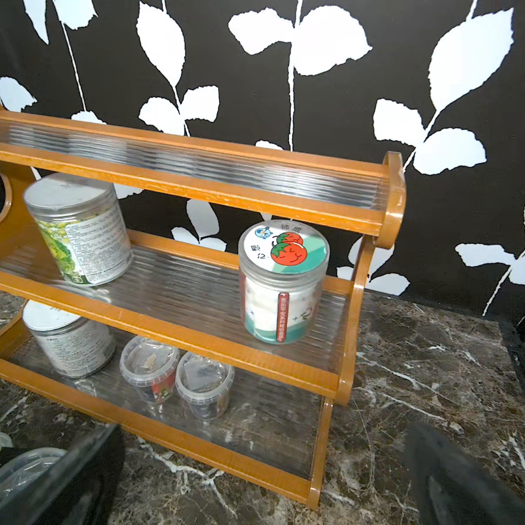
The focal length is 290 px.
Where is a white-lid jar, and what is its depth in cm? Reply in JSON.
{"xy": [76, 341], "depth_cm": 37.3}
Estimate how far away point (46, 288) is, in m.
0.334
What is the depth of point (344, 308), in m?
0.332
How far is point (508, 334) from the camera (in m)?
0.536
